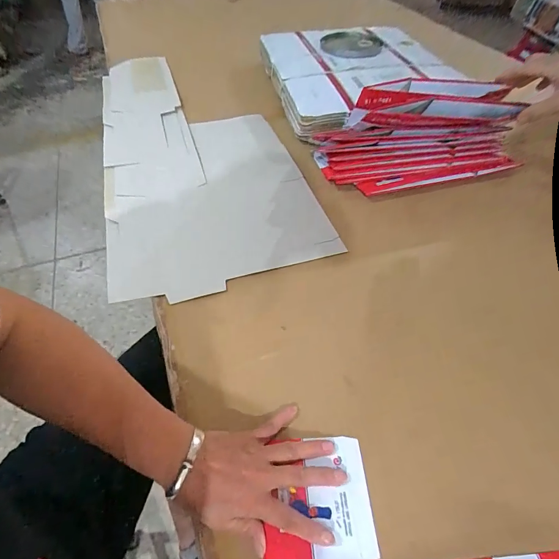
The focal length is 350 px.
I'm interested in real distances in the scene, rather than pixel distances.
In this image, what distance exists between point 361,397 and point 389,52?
883mm

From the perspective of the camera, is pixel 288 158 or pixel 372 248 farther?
pixel 288 158

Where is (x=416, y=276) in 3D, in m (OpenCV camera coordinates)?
(0.213, -0.005, 0.547)

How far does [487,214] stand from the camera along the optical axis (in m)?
0.651

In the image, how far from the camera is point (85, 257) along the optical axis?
1469 mm

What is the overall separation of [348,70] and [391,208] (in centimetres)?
44.8

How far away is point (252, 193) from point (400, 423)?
1.557 feet

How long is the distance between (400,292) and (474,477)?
0.814ft

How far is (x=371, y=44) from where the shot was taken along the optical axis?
917mm

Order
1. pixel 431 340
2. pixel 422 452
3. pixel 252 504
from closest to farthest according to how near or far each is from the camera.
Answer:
pixel 252 504, pixel 422 452, pixel 431 340

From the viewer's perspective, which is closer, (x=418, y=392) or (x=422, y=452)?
(x=422, y=452)

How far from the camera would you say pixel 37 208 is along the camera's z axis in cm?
163.7

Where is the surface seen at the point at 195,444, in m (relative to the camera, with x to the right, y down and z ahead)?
(-0.082, 0.161, 0.342)

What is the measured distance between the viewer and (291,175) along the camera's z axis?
0.690 m

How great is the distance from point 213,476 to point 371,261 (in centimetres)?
38.3

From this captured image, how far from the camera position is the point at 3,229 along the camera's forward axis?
1625mm

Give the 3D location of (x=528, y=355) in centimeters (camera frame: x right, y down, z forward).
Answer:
(34.8, 10.6, 49.1)

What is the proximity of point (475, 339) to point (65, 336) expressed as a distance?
0.505 meters

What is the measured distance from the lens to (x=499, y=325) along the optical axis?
0.517 m

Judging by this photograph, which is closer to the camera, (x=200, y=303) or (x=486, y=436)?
(x=486, y=436)

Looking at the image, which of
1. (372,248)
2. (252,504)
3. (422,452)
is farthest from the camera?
(372,248)

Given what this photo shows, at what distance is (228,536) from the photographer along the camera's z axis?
1.082 ft

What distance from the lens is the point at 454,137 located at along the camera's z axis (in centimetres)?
64.6
